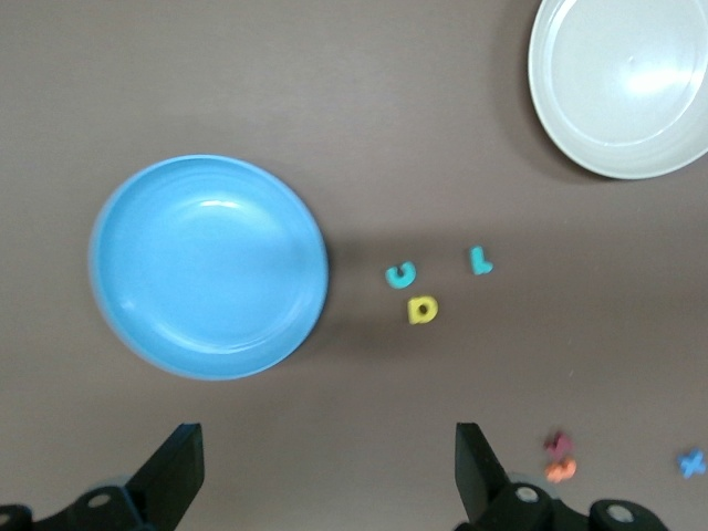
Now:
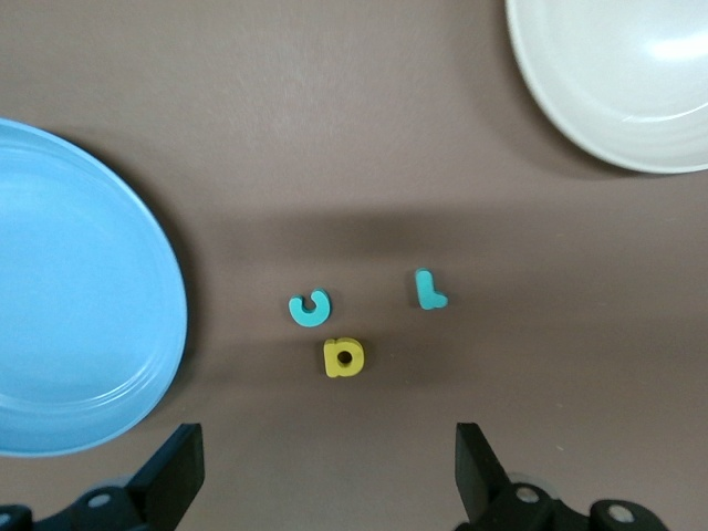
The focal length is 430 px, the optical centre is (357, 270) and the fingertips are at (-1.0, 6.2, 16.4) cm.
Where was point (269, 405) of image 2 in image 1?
[369, 346]
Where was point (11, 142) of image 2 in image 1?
[216, 170]
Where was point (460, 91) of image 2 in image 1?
[498, 129]
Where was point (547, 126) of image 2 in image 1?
[555, 150]
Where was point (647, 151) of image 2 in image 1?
[620, 164]
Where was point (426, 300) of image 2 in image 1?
[477, 268]
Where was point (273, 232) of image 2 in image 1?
[379, 224]
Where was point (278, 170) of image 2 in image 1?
[382, 183]
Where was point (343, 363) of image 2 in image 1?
[422, 313]
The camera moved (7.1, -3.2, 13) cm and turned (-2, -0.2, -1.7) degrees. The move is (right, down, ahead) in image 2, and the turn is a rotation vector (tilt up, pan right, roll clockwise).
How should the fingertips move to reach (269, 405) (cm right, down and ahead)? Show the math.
In image 1: (369, 346)
Lens distortion: small
With the camera's turn undone = (369, 346) rotated by (2, 0.2, 1.7) degrees = (368, 331)
Disparity in x = 368 - 269 = 99 px
Pixels from centre = 368 - 357 = 11 px
Depth = (focal length * move right - pixels from centre * move ahead) / disparity = (430 * 7.1 - 11 * 13) / 99 = (3053 - 143) / 99 = 2910 / 99 = 29.4 cm
Right of the camera = (x - centre x) * depth / focal length = (269 - 357) * 29.4 / 430 = -6.0 cm
Down from the camera = (y - centre y) * depth / focal length = (405 - 270) * 29.4 / 430 = 9.2 cm
Offset = (right, down, depth) - fingertips = (-6.0, 9.2, 29.4) - (-1.0, 6.2, 16.4) = (-5.0, 3.0, 13.0) cm
Between the fingers? no
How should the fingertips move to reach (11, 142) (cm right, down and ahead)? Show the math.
In image 1: (216, 170)
Lens distortion: small
With the camera's turn undone = (216, 170) rotated by (2, 0.2, 1.7) degrees = (220, 150)
Disparity in x = 220 - 11 = 209 px
Pixels from centre = 220 - 357 = -137 px
Depth = (focal length * move right - pixels from centre * move ahead) / disparity = (430 * 7.1 - (-137) * 13) / 209 = (3053 - (-1781)) / 209 = 4834 / 209 = 23.1 cm
Right of the camera: about -18.8 cm
Down from the camera: about -7.0 cm
Offset = (right, down, depth) - fingertips = (-18.8, -7.0, 23.1) - (-1.0, 6.2, 16.4) = (-17.8, -13.2, 6.7) cm
Between the fingers? no
